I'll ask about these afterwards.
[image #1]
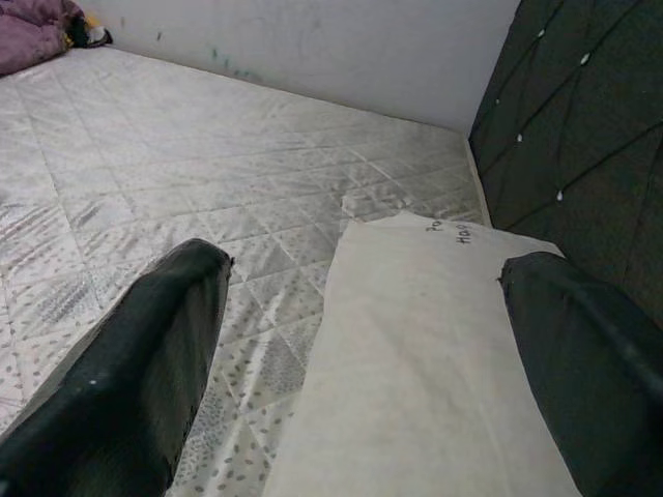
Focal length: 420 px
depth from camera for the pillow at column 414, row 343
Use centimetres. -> ~39.8 cm.
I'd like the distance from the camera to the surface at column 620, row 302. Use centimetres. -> ~7.3 cm.
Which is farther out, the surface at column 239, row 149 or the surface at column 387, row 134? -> The surface at column 387, row 134.
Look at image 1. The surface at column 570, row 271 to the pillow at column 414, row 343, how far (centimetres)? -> ~32.7 cm.
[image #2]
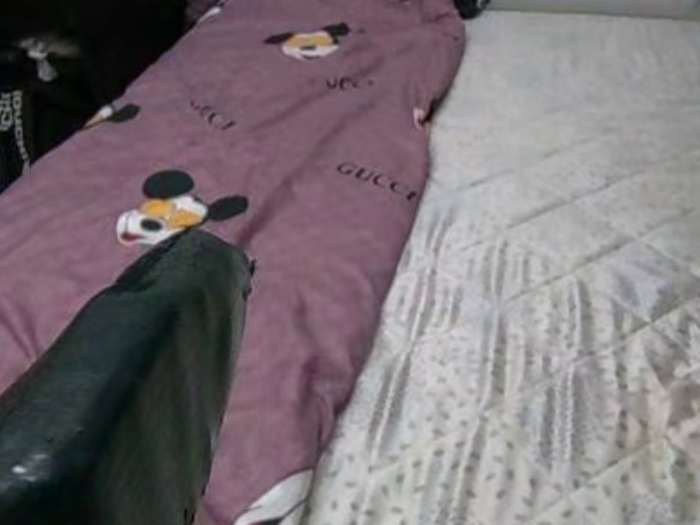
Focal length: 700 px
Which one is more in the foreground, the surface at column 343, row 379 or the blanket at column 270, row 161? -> The surface at column 343, row 379.
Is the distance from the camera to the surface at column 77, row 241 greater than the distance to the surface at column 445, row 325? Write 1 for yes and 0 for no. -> 1
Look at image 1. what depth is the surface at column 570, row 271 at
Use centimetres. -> ~8.4 cm.
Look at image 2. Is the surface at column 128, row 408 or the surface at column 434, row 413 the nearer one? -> The surface at column 128, row 408.
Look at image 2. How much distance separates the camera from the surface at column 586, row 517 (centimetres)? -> ~46.3 cm.
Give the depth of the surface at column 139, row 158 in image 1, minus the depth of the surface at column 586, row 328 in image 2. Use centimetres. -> 23.8 cm.
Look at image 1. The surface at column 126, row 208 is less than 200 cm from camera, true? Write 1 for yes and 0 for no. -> 1
